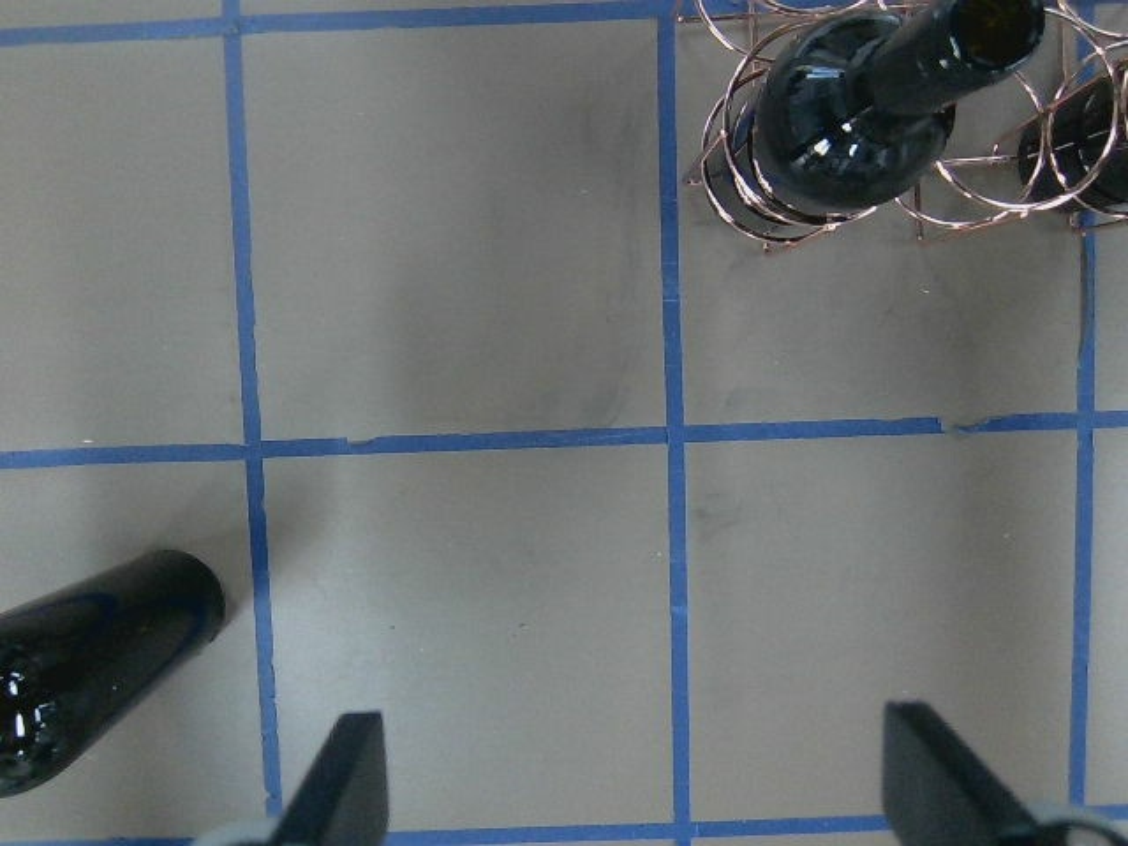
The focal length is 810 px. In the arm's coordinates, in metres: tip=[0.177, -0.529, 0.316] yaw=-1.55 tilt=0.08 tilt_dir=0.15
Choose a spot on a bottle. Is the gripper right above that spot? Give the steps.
Bottle: pixel (89, 647)
Spot straight below the gripper: (596, 514)
Error right in the picture ≈ -0.224 m
Error up in the picture ≈ -0.038 m
Picture right, in the arm's axes = (cos(yaw), sin(yaw)) = (cos(-1.55), sin(-1.55)) = (0.021, -1.000)
Picture up, in the arm's axes = (-sin(yaw), cos(yaw)) = (1.000, 0.021)
Move = error right × picture right + error up × picture up = -0.224 × (0.021, -1.000) + (-0.038) × (1.000, 0.021) = (-0.043, 0.223) m
New position = tip + move = (0.177, -0.529) + (-0.043, 0.223) = (0.134, -0.306) m
Distance to move = √((-0.043)² + 0.223²) = 0.227 m
Lined up (within 0.02 m)? 0.227 ≥ 0.02, so no
